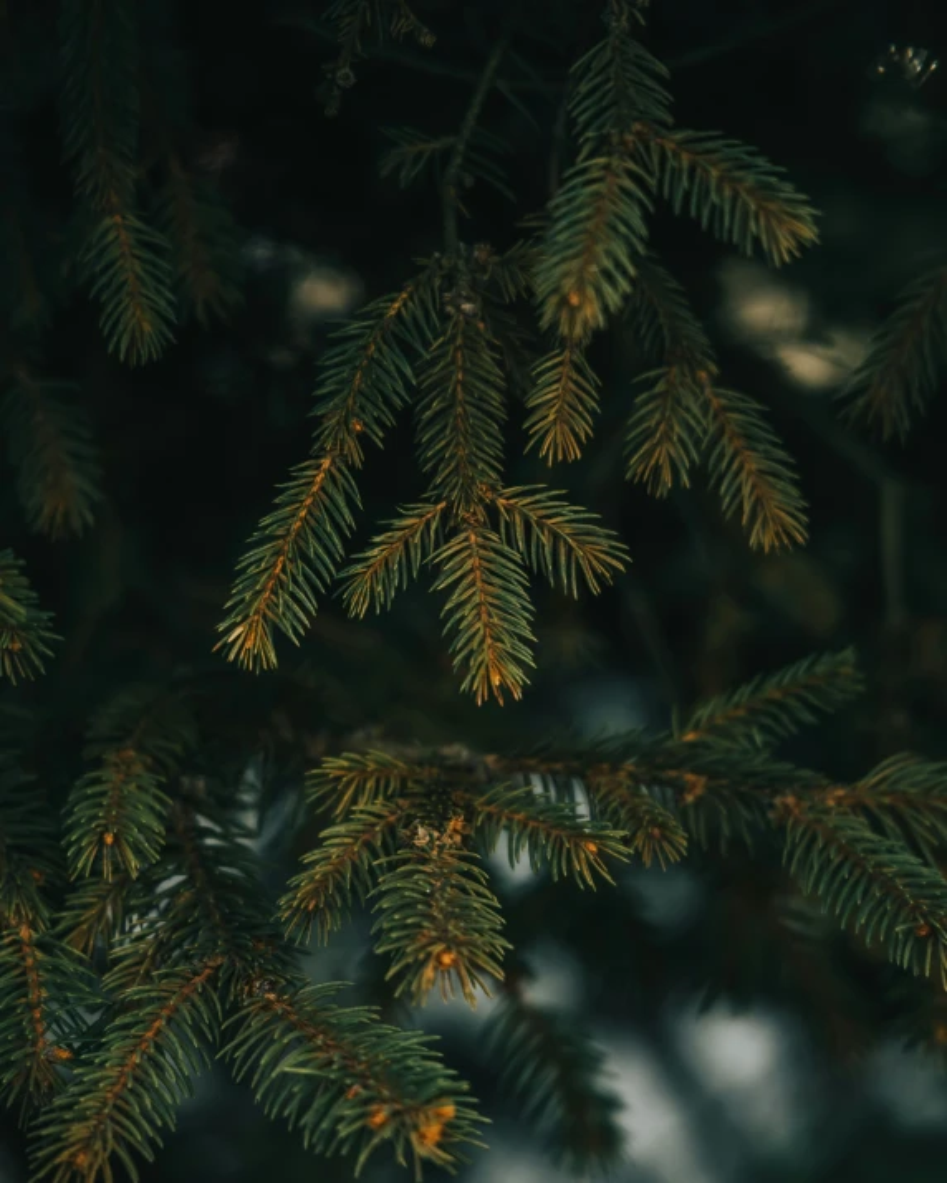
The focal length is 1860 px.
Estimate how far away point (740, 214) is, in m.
0.511
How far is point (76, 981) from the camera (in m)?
0.506
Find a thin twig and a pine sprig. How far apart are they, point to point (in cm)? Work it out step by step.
Thin twig: pixel (467, 131), depth ~ 55.4 cm
Pine sprig: pixel (323, 480), depth ~ 51.3 cm
Difference across the image ~ 11.3 cm
Depth difference = 55.4 - 51.3 = 4.1 cm
Total distance = sqrt(difference across the image**2 + depth difference**2) = sqrt(11.3**2 + 4.1**2) = 12.0 cm
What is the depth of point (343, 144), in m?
0.709
